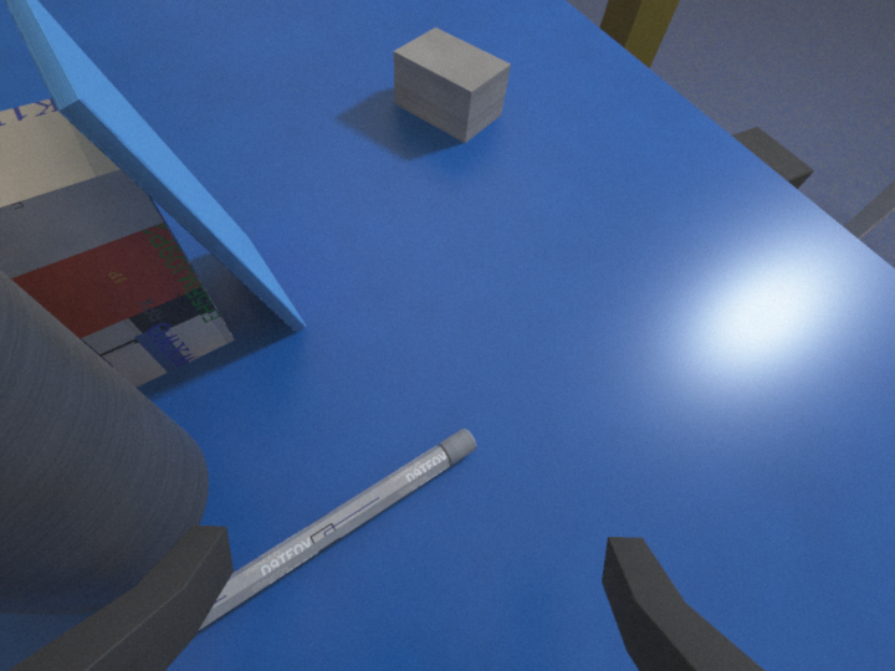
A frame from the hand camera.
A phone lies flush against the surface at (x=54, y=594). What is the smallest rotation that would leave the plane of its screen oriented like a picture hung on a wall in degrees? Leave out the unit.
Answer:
0
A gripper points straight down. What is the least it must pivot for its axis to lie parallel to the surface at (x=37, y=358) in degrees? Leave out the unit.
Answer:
0
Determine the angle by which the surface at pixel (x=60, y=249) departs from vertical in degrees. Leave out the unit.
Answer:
0
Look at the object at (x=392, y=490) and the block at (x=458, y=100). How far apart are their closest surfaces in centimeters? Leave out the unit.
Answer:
19
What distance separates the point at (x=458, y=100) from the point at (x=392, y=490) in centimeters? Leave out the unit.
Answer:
22
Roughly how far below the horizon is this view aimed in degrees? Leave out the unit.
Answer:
58
